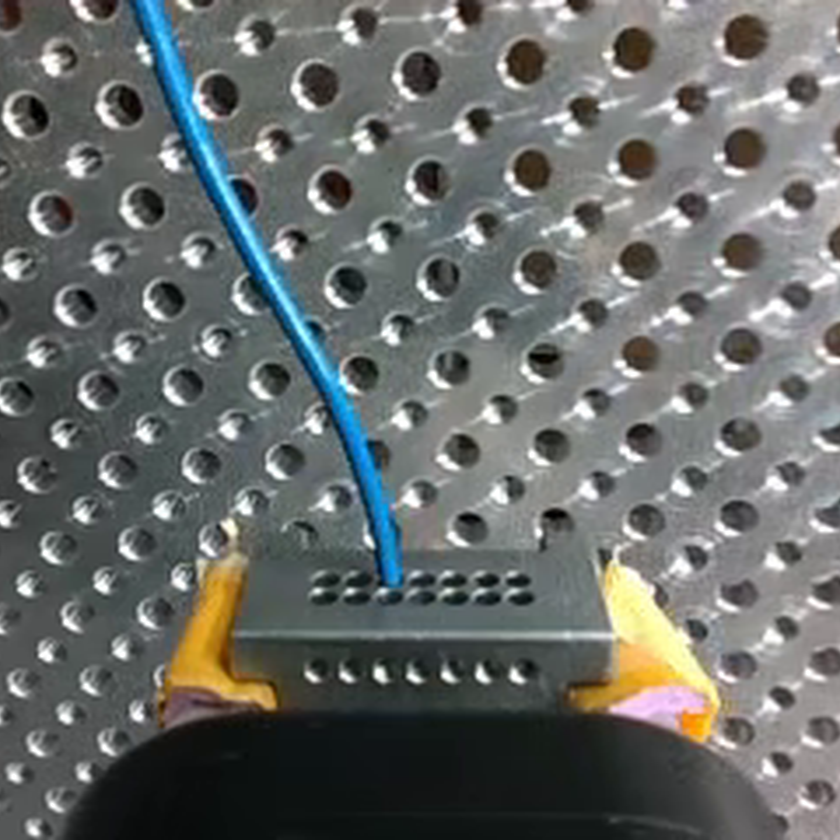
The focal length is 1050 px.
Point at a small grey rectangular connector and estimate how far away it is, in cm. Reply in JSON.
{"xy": [488, 638], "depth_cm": 11.9}
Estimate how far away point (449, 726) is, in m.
0.09
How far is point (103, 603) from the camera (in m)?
0.26
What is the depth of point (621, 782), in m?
0.08
